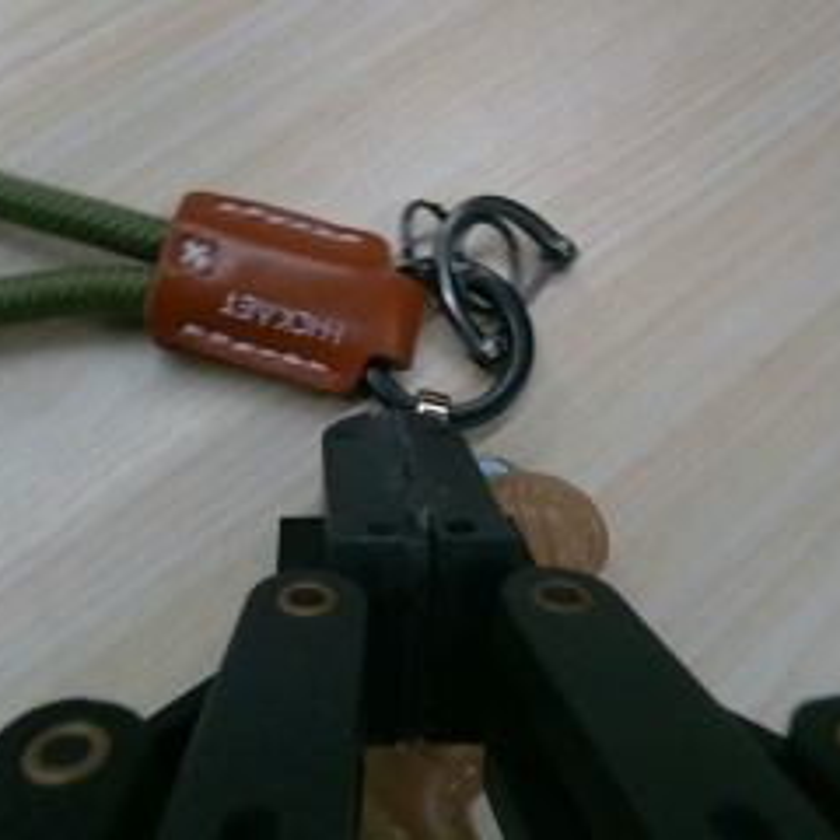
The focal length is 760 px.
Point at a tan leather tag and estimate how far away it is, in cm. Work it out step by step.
Position in the image: (281, 299)
Edge pixels: (162, 262), (416, 330)
Apparent size = sqrt((416 - 162)^2 + (330 - 262)^2) = 263 px
True size: about 3.9 cm
Depth = focal length * true size / apparent size = 760 * 3.9 / 263 = 11.3 cm
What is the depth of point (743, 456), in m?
0.122
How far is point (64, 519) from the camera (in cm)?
11.4
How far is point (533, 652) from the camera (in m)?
0.063
